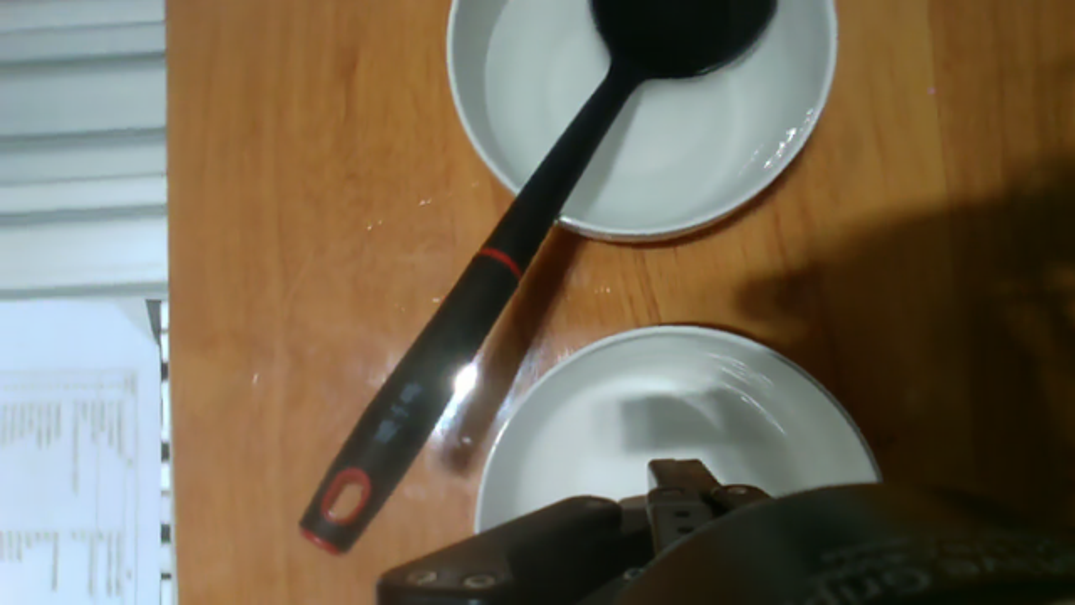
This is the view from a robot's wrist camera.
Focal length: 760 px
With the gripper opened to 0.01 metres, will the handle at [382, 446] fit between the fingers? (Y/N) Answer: N
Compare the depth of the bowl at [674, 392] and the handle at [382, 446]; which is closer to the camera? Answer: the handle
